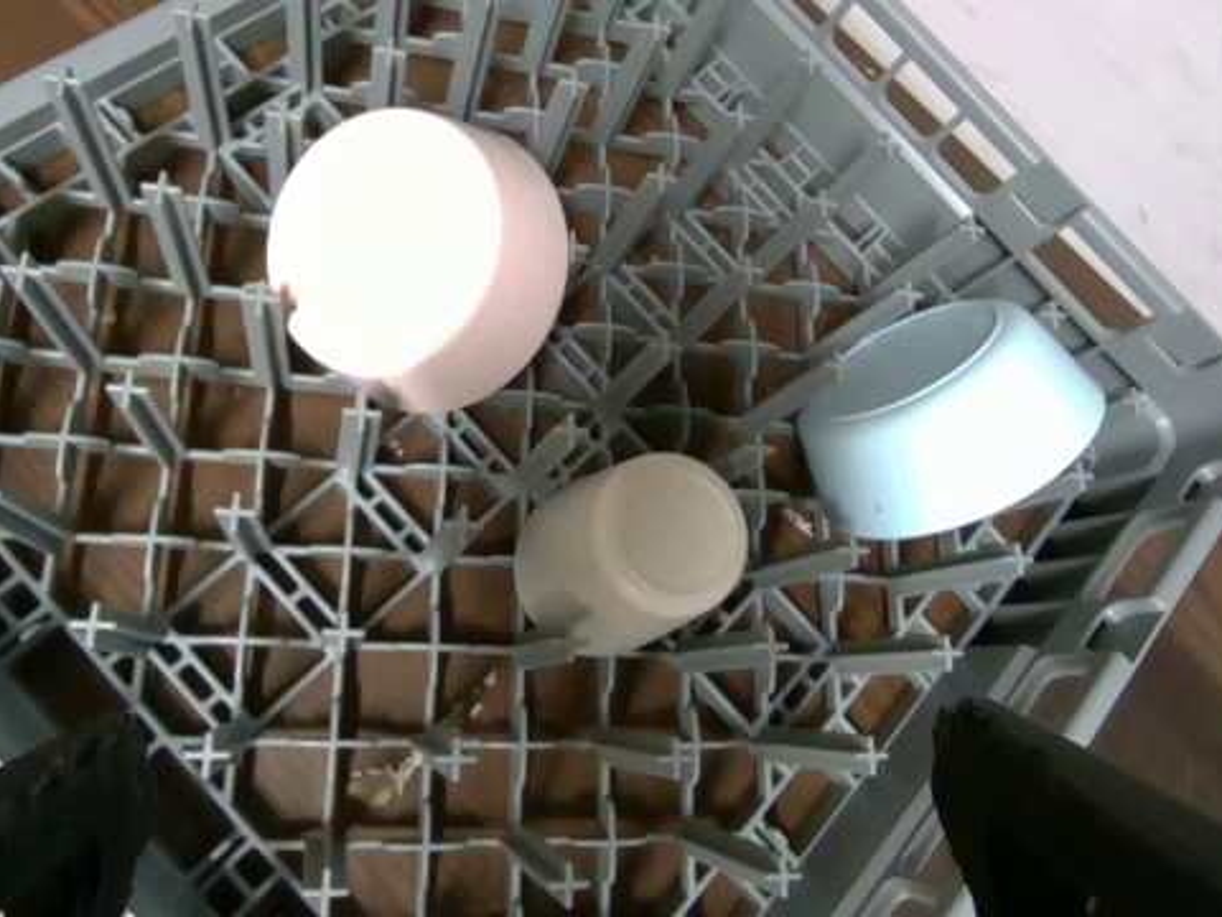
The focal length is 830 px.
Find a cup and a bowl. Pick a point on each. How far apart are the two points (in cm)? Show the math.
Cup: pixel (418, 233), depth ≈ 28.9 cm
Bowl: pixel (958, 416), depth ≈ 29.9 cm
Offset in the image plane ≈ 20.5 cm
Depth offset = 29.9 - 28.9 = 1.0 cm
Straight-line distance = sqrt(offset in the image plane^2 + depth offset^2) = sqrt(20.5^2 + 1.0^2) = 20.5 cm
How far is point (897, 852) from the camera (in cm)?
32.1
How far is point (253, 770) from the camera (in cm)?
32.7
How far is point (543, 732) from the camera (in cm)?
35.4
